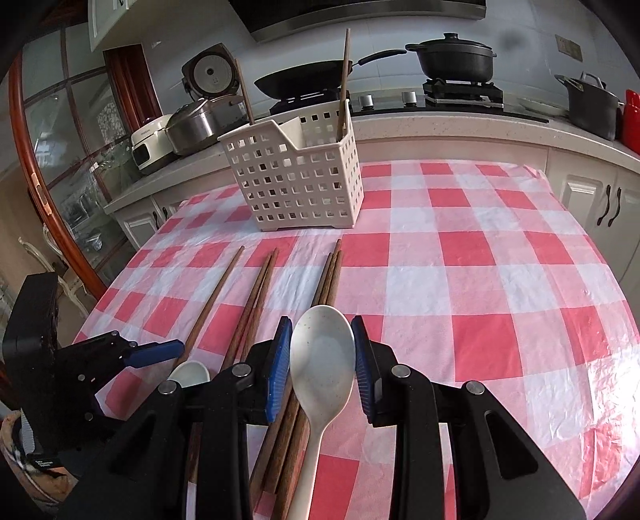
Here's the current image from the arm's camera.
Q: Distance of the counter seen at [493, 127] from the lens?
a. 56.8 centimeters b. 10.2 centimeters c. 32.1 centimeters d. 18.1 centimeters
A: c.
Q: Find out if the basket seen at [296, 176] is farther than 10 centimeters from the camera
a. Yes b. No
A: a.
Q: Find the distance between the white spoon seen at [322, 352] and the camera.
a. 12.5 centimeters b. 85.9 centimeters c. 45.2 centimeters d. 23.8 centimeters
A: a.
Q: From the viewpoint of this shot, is the spot at pixel [159, 131] under 190 centimeters away?
a. No b. Yes
A: b.
Q: how far away is the spot at pixel [187, 245] from the camera in this shot
a. 38.3 centimeters b. 21.4 centimeters c. 123.2 centimeters d. 68.7 centimeters
A: a.
Q: What's the depth of the spot at pixel [306, 359] in this frame?
a. 7.3 centimeters b. 12.2 centimeters
A: b.
Q: Are the camera and the spot at pixel [355, 294] separated by more than 10 centimeters?
a. No b. Yes
A: b.
Q: Could you check which is nearer to the camera, the spot at pixel [250, 307] or the spot at pixel [161, 296]?
a. the spot at pixel [161, 296] b. the spot at pixel [250, 307]
A: b.
